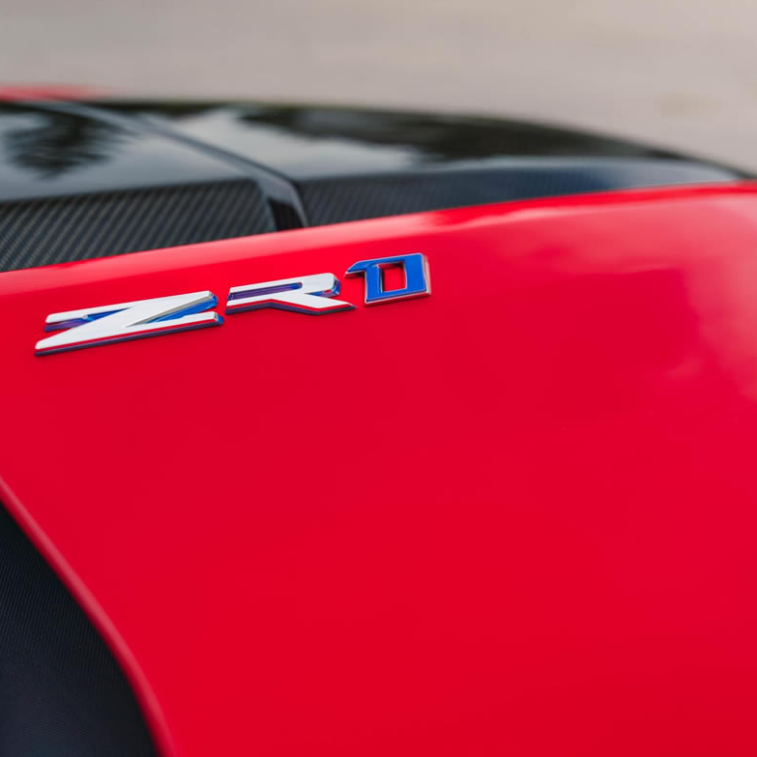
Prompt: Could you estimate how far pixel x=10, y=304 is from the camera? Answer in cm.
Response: Depth: 80.0 centimeters.

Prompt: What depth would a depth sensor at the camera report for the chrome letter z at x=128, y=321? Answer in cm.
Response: 80.6 centimeters, roughly.

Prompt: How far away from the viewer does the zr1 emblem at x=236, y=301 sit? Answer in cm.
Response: 82.7 centimeters from the camera.

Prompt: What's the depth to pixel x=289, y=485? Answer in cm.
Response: 78.8 centimeters or so.

